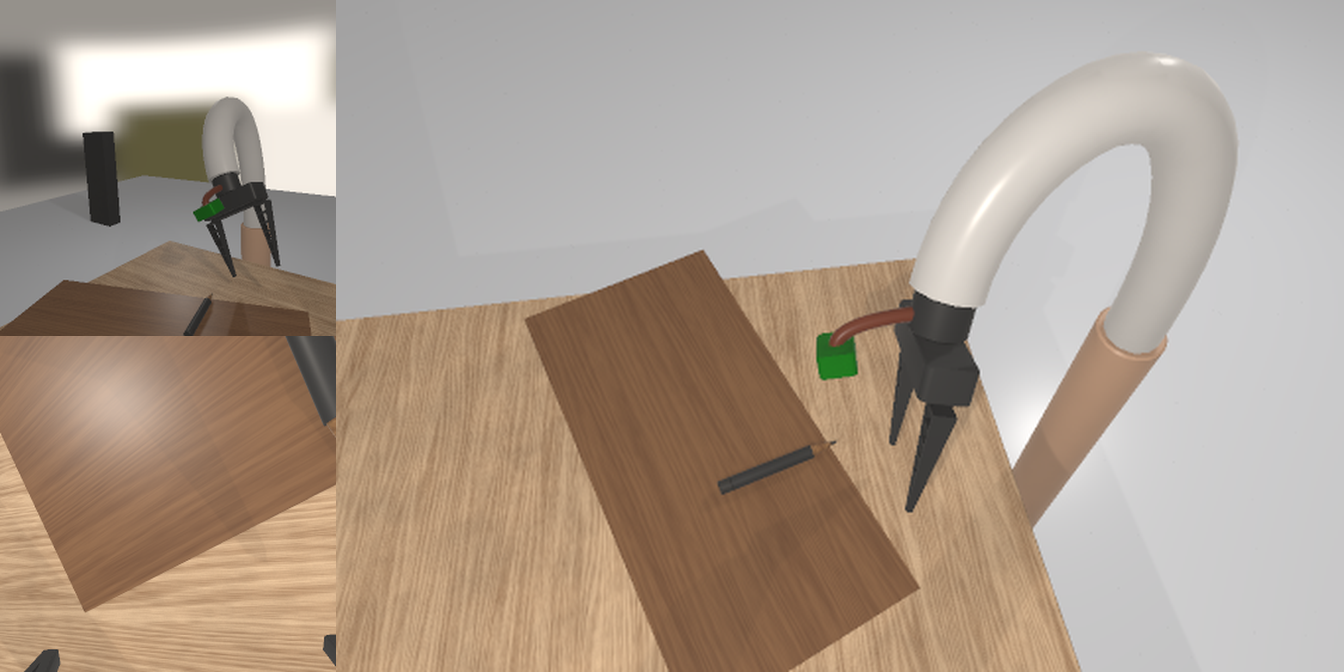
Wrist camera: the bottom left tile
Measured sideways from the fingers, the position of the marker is 5.3 cm to the right.
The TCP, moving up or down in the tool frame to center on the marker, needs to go 10.2 cm up.
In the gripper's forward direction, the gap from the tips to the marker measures 2.7 cm.
